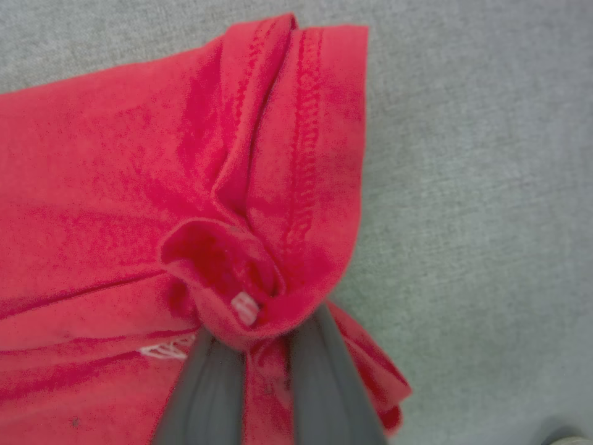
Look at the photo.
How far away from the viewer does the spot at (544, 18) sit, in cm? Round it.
13 cm or so.
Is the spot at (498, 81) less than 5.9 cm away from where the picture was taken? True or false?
false
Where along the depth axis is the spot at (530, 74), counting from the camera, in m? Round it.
It's about 0.12 m away.
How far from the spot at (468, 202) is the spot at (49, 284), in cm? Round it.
Somewhere around 16 cm.
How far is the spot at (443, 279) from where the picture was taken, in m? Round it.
Roughly 0.13 m from the viewpoint.
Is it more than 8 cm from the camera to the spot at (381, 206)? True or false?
true
